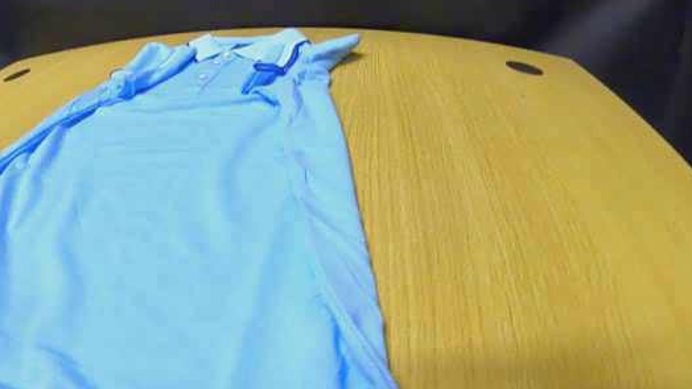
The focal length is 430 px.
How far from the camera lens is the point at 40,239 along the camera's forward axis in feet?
0.76

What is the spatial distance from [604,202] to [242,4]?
2.084 ft

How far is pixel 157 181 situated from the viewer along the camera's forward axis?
0.938ft

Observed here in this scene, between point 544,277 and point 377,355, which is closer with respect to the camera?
point 377,355

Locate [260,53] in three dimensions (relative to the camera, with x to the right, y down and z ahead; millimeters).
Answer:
(-107, -210, 511)

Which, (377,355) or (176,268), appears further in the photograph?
(176,268)

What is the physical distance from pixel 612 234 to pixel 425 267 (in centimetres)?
15.7

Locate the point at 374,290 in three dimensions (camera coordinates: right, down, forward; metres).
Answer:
(0.015, 0.056, 0.213)

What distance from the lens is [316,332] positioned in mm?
191

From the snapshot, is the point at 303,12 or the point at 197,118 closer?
the point at 197,118

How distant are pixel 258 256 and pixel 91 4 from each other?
0.71 meters

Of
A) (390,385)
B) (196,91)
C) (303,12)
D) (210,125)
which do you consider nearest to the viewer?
(390,385)

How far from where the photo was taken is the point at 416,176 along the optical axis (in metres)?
0.30

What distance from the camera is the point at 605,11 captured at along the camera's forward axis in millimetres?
626

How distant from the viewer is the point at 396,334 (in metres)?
0.19

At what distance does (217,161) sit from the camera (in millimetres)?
308

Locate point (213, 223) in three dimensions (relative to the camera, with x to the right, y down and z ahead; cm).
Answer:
(-8.2, 1.9, 25.3)

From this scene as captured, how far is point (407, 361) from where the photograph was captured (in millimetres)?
180

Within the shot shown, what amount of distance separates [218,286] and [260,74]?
27.6cm

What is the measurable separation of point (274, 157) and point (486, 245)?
0.17 metres

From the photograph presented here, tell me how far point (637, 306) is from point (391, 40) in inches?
21.57

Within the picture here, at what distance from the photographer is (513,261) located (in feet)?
0.78

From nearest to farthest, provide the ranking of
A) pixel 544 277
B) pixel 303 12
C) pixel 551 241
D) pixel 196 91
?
pixel 544 277 < pixel 551 241 < pixel 196 91 < pixel 303 12
